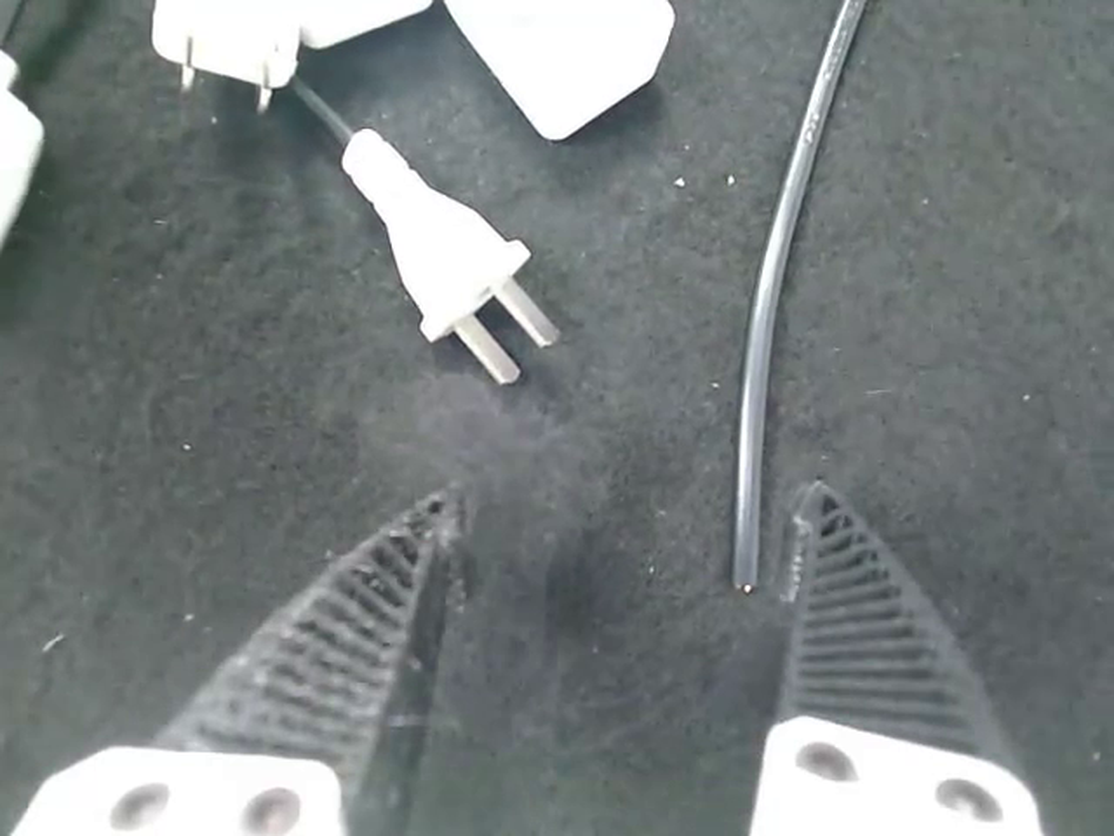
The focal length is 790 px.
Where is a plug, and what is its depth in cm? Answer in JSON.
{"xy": [455, 262], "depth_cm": 14.3}
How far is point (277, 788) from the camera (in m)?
0.074
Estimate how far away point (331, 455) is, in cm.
15.4
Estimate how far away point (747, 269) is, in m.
0.161
